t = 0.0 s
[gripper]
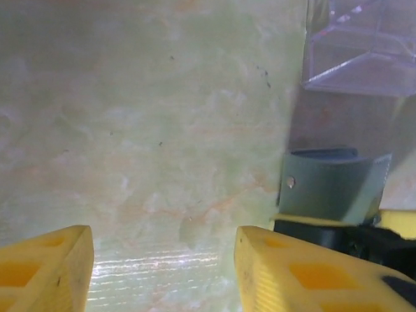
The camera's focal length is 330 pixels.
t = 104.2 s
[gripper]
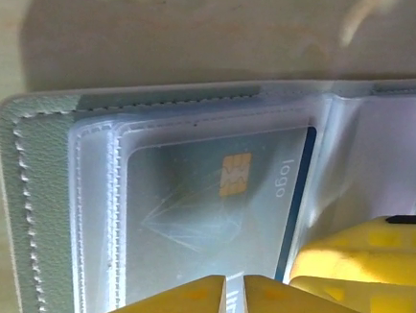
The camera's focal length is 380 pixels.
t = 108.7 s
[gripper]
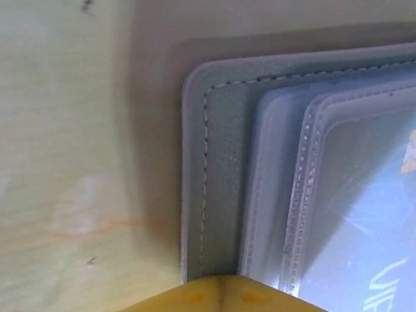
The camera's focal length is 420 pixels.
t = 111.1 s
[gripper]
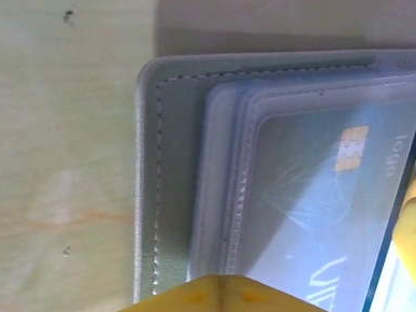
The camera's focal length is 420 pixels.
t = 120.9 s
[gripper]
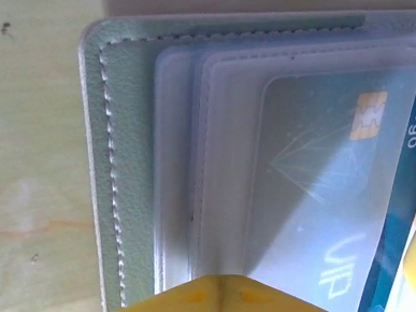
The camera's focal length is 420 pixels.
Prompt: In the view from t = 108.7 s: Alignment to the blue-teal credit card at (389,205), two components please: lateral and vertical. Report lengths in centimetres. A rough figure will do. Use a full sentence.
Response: The end effector points straight at the blue-teal credit card at (389,205) after shifting 4 centimeters right and 1 centimeter up.

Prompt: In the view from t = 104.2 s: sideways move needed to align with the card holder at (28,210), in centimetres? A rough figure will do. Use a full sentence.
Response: With respect to the gripper tips, the lateral displacement of the card holder at (28,210) is 4 centimeters left.

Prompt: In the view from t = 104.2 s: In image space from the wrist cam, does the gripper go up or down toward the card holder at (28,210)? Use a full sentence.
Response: In the gripper's camera frame, the direction toward the card holder at (28,210) is up.

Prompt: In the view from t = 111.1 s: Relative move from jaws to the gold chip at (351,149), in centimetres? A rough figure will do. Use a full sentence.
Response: In the end effector's own frame, reaching the gold chip at (351,149) takes a move of 3 centimeters right, 2 centimeters up and 2 centimeters forward.

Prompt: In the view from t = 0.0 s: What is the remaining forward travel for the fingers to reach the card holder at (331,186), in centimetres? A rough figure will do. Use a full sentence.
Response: Depth-wise, along the approach, the card holder at (331,186) lies in front of the fingers by 9 centimeters.

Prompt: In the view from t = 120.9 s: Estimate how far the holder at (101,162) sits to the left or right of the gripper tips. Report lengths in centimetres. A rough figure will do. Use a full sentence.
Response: The TCP must translate sideways to align with the holder at (101,162), by 2 centimeters left.

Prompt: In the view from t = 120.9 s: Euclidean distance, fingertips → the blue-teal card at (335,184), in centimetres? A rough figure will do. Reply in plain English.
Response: Distance from the fingertips to the blue-teal card at (335,184): 3 centimeters.

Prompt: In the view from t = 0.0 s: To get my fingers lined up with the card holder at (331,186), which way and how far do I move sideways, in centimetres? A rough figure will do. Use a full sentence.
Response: Laterally, the card holder at (331,186) lies away from the gripper tips by 10 centimeters right.

